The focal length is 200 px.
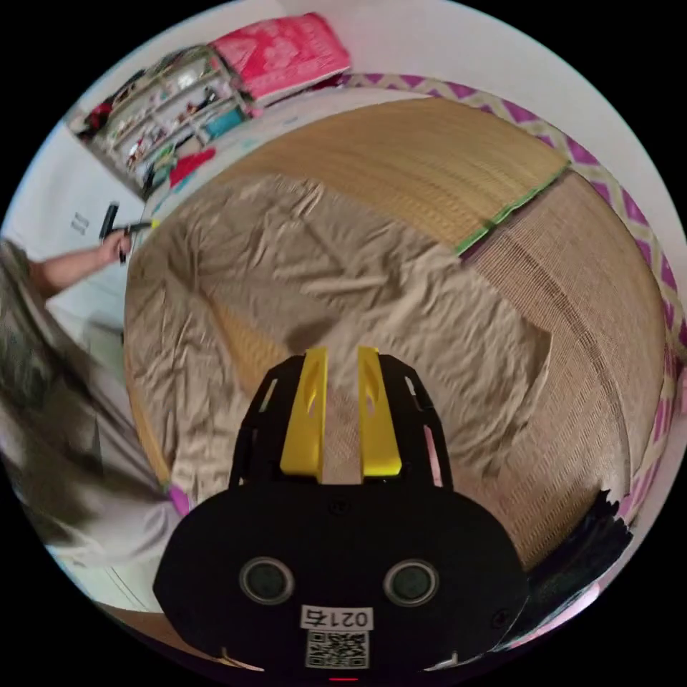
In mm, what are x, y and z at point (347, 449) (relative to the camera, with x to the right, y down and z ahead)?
(4, 168, 324)

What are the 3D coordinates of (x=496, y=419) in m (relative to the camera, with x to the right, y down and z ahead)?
(0.266, 0.121, 0.286)

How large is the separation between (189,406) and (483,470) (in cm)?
63.8

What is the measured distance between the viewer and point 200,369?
40.9 cm

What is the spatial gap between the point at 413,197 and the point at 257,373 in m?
0.56

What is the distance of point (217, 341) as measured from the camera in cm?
41.5

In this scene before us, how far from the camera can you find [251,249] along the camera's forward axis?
461 mm

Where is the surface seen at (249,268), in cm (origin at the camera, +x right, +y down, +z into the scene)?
(-23.7, -20.2, 44.5)

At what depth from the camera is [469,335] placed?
0.33m

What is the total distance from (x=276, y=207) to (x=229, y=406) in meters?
0.55

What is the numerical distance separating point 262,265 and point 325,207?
226mm

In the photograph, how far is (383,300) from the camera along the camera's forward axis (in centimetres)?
36.5

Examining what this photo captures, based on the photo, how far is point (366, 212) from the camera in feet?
1.39

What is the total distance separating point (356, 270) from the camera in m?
0.39

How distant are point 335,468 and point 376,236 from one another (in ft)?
1.54

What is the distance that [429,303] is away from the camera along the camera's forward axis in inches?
13.82

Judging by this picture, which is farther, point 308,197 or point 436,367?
point 308,197

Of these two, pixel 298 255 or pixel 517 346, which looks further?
pixel 298 255

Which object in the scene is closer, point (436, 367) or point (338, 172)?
point (436, 367)

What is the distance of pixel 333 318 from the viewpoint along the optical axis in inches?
14.78

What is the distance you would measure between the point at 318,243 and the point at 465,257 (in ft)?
1.07
